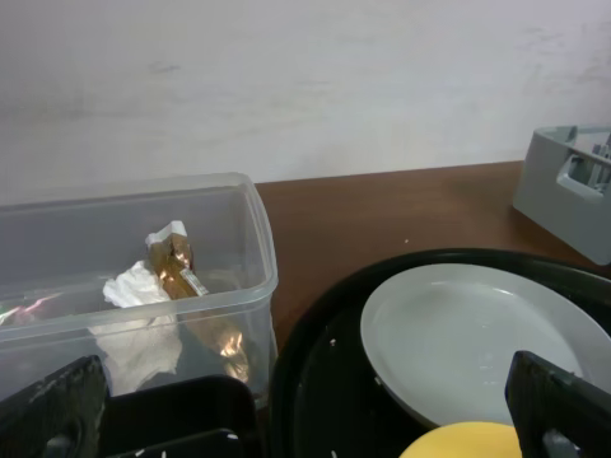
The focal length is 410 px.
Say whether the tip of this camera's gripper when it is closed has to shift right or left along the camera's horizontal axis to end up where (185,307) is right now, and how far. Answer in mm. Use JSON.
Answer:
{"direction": "left", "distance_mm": 66}

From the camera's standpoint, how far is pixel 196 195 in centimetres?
38.1

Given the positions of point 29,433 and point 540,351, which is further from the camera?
point 540,351

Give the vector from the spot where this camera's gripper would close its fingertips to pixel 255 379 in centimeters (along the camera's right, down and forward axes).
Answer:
(-3.4, 6.7, 18.1)

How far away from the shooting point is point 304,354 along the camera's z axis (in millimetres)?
320

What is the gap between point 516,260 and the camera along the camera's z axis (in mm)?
406

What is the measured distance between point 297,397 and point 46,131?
48.5cm

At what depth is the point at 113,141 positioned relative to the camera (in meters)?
0.56

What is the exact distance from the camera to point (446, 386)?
29.8 cm

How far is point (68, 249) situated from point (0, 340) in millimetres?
187

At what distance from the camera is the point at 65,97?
0.53 meters

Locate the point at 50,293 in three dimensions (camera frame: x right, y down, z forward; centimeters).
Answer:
(-24.2, 6.1, 39.2)

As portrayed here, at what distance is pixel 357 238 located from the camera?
1.612ft

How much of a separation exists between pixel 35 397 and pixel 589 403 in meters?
0.10

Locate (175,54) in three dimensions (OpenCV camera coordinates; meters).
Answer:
(-0.167, -0.224, 0.529)

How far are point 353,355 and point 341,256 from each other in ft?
0.49

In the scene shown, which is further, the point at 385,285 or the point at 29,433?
the point at 385,285

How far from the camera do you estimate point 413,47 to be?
1.918 ft

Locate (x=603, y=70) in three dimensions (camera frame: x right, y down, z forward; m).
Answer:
(0.485, -0.258, 0.660)

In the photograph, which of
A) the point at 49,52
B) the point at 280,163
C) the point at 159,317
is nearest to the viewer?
the point at 159,317

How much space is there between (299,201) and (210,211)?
0.21m

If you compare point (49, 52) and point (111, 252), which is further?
point (49, 52)

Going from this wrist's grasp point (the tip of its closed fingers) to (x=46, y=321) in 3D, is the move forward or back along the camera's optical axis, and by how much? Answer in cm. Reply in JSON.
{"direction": "forward", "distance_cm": 12.1}

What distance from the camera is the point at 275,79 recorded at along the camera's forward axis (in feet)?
1.86

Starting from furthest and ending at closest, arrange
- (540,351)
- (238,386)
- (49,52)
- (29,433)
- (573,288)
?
(49,52)
(573,288)
(540,351)
(238,386)
(29,433)

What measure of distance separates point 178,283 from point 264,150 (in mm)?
317

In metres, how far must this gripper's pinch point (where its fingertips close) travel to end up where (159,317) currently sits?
0.15
